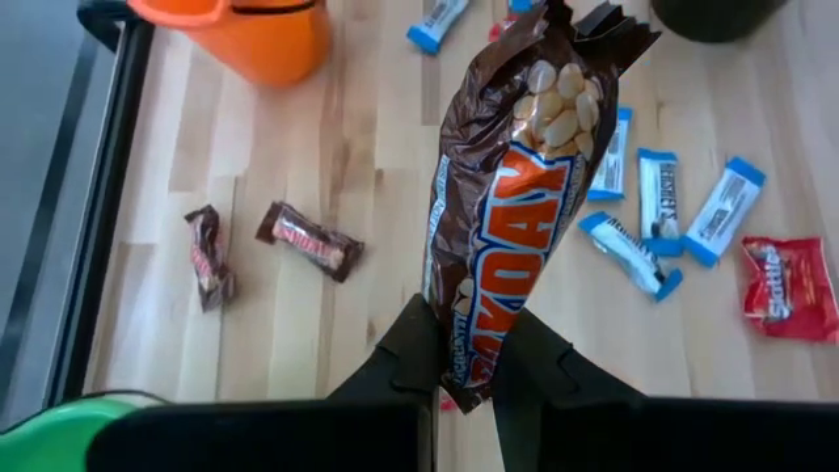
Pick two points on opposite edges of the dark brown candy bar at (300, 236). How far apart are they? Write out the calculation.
Real size ≈ 9.4 cm
Edge pixels: (264, 218), (353, 264)
Size in the image = √((353 − 264)² + (264 − 218)²) = 100 px
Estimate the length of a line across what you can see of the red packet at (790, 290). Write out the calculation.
Real size ≈ 7.7 cm
Edge pixels: (790, 240), (790, 337)
Size in the image = 337 − 240 = 97 px
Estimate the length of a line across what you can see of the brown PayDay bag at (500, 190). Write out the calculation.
Real size ≈ 2.5 cm
Edge pixels: (439, 163), (569, 222)
Size in the image = √((569 − 439)² + (222 − 163)²) = 143 px
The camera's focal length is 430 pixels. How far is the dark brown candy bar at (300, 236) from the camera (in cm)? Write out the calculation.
Distance = focal length × real size ÷ size in the image = 430 × 9.4 ÷ 100 = 40.4 cm
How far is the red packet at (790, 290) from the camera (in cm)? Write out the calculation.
Distance = focal length × real size ÷ size in the image = 430 × 7.7 ÷ 97 = 34.1 cm
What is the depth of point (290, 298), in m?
0.390
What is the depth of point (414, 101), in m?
0.422
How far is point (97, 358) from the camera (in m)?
0.401
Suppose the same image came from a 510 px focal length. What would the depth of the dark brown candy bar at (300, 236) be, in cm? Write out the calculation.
Distance = focal length × real size ÷ size in the image = 510 × 9.4 ÷ 100 = 47.9 cm
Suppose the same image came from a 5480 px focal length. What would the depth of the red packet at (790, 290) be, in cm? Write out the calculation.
Distance = focal length × real size ÷ size in the image = 5480 × 7.7 ÷ 97 = 435.0 cm
